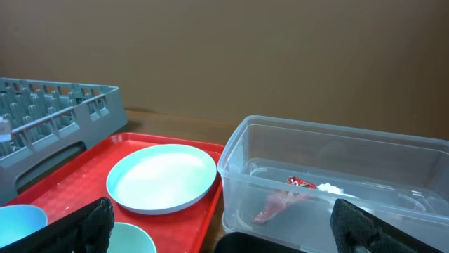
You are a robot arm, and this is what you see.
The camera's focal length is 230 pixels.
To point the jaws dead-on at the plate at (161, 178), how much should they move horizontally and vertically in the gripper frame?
left 11 cm; down 18 cm

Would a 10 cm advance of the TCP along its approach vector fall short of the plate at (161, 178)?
yes

